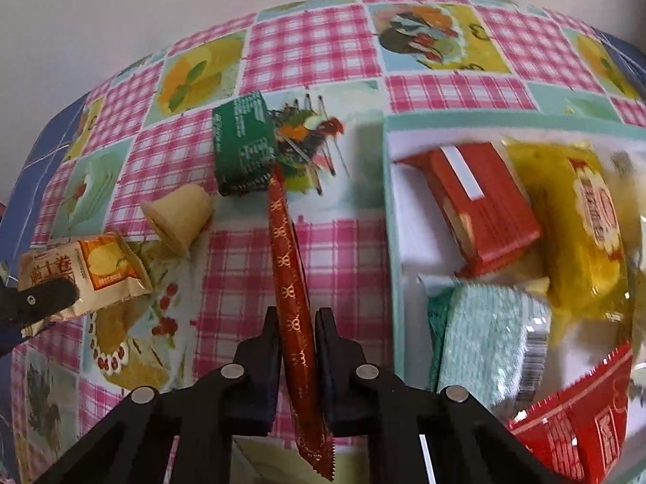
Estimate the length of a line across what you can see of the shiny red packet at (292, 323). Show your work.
True size ≈ 1.2 cm
Opposite edges: (278, 326), (311, 321)
Size in pixels = √((311 − 278)² + (326 − 321)²) = 33 px
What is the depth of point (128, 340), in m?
0.177
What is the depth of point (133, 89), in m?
0.312
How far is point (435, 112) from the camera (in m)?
0.139
